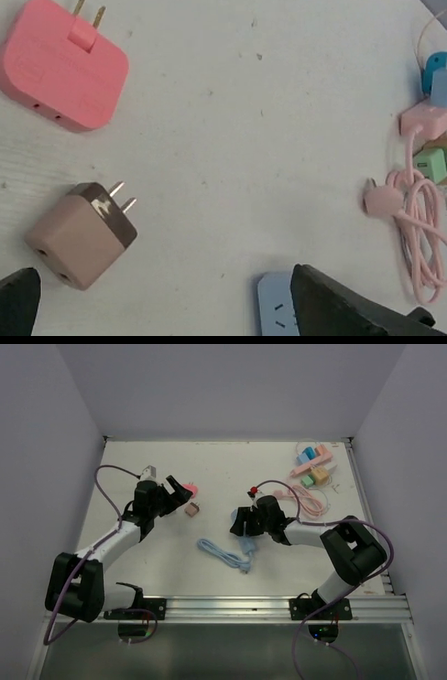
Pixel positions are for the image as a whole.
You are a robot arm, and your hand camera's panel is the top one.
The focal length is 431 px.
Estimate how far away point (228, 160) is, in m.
0.33
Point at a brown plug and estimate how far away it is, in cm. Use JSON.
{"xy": [82, 236], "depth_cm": 22.1}
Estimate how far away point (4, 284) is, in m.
0.12
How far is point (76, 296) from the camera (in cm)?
24.5
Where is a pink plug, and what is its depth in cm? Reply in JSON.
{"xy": [63, 63], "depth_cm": 22.7}
